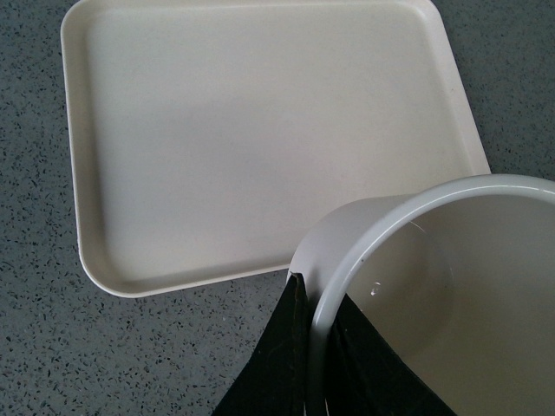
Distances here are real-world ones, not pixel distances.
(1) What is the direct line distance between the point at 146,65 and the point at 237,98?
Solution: 7.1cm
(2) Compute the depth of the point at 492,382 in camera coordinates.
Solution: 13.1cm
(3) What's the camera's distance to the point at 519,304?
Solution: 13.3cm
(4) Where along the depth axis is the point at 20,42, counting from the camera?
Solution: 24.6cm
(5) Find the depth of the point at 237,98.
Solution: 26.4cm
